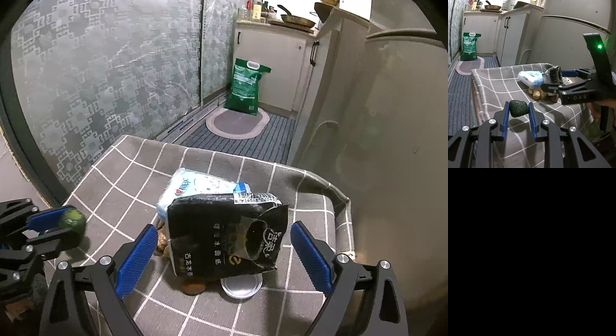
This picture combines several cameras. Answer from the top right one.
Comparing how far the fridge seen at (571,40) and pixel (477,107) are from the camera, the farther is the fridge seen at (571,40).
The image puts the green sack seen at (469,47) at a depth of 95.7 cm.
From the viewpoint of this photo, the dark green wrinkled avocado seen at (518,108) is 11.5 cm away.
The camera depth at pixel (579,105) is 19.8 cm.
